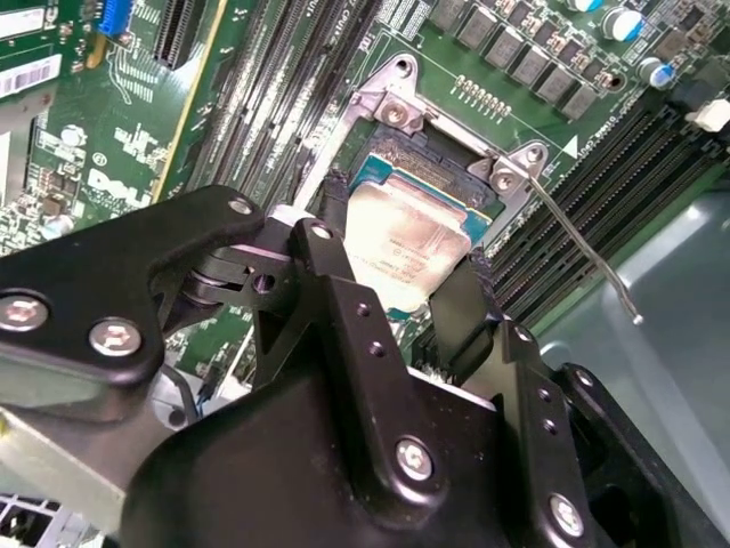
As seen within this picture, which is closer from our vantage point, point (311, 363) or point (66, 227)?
point (311, 363)

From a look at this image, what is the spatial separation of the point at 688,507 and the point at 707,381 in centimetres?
7.3

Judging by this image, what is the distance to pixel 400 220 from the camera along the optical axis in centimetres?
14.1

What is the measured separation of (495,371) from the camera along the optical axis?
10.5cm

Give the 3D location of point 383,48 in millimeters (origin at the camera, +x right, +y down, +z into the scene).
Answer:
(7, -71, 144)

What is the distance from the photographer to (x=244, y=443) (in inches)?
2.33

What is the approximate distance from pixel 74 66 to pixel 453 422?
0.145 m

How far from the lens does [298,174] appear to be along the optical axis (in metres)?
0.170

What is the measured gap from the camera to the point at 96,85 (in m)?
0.157

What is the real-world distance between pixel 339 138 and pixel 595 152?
0.091 meters

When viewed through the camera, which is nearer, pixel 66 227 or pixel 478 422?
pixel 478 422

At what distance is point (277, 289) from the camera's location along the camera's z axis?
0.106 meters

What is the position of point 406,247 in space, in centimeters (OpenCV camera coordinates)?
(1.4, -0.8, 14.7)

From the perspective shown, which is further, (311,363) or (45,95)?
(45,95)

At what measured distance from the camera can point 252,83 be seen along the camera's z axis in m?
0.151

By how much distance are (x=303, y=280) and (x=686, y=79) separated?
0.439 feet

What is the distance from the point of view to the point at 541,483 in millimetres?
69
